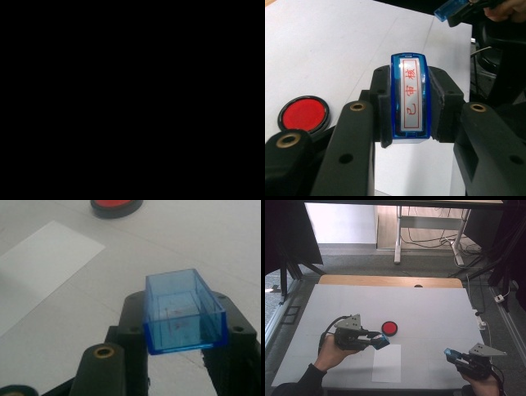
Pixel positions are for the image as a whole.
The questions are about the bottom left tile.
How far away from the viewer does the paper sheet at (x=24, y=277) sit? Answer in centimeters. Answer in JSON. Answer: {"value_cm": 28.6}
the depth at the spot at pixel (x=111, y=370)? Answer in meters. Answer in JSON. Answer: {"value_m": 0.064}
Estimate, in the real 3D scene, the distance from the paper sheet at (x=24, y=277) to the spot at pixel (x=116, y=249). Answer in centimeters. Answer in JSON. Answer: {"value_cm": 10.5}
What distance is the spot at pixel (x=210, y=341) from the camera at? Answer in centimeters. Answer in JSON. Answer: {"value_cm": 7.5}
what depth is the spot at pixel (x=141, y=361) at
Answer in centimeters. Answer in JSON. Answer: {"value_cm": 7.8}
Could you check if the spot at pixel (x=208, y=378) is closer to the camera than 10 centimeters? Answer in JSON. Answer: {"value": false}
